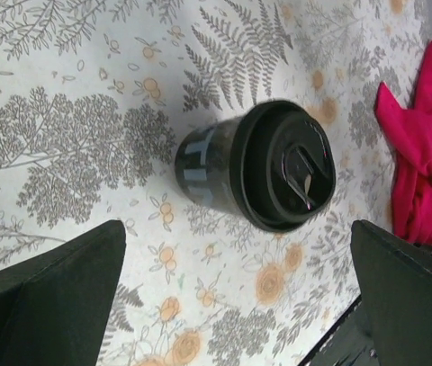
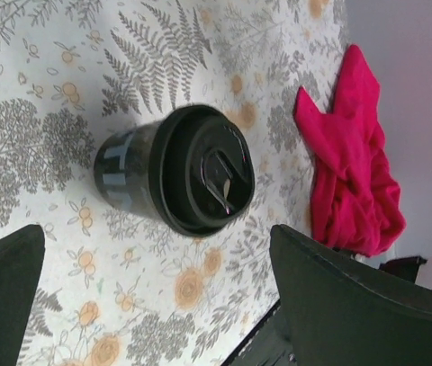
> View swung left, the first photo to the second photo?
No
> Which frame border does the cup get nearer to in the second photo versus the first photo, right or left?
Left
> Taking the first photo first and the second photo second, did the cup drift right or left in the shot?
Left
